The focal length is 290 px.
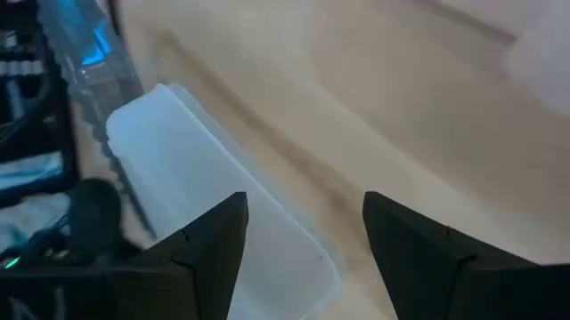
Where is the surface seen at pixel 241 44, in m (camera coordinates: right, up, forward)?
(-0.029, 0.078, 0.194)

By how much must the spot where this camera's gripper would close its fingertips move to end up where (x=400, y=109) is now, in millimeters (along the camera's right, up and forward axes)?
(43, 42, 24)

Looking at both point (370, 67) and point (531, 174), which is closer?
point (531, 174)

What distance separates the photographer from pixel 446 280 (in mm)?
63

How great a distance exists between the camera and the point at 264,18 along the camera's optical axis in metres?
0.173

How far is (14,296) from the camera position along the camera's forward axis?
3.3 cm

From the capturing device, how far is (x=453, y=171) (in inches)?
4.93

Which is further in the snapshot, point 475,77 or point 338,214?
point 338,214

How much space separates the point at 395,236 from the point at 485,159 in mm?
63

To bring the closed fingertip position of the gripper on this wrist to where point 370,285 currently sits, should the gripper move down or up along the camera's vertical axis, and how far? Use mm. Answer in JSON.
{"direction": "down", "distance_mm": 59}

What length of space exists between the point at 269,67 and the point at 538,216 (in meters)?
0.152

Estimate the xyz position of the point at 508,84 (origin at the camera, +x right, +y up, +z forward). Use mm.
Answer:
(81, 28, 104)

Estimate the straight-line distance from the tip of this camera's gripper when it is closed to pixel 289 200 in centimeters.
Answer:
9.8

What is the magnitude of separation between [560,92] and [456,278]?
0.265ft

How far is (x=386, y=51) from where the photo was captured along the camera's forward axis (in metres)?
0.129

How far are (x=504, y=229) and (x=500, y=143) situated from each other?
0.037 metres

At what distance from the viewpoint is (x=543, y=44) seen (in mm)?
94

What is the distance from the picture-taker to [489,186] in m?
0.117

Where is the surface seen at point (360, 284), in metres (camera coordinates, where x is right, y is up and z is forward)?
(0.048, -0.079, 0.183)

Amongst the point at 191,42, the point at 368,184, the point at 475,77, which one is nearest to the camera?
the point at 475,77

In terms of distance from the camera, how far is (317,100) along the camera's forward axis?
0.537 ft

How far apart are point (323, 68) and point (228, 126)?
0.344ft

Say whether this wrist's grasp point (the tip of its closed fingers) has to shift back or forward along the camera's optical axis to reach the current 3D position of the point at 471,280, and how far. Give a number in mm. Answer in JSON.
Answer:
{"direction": "back", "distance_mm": 53}

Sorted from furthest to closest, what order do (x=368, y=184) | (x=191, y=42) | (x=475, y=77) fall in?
1. (x=191, y=42)
2. (x=368, y=184)
3. (x=475, y=77)

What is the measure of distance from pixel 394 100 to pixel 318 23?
0.186 feet

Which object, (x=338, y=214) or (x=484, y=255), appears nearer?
(x=484, y=255)

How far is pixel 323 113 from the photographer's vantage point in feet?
0.536
